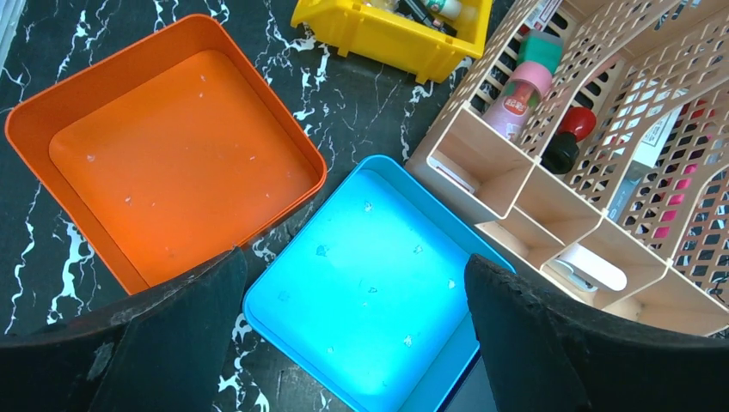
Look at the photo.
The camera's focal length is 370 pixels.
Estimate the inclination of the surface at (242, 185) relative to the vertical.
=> 89°
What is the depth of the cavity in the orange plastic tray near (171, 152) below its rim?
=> 5.0 centimetres
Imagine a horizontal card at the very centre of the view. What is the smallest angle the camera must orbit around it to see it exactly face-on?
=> 15°
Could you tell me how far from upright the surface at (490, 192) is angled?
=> 1°
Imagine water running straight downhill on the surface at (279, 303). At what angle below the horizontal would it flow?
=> 1°
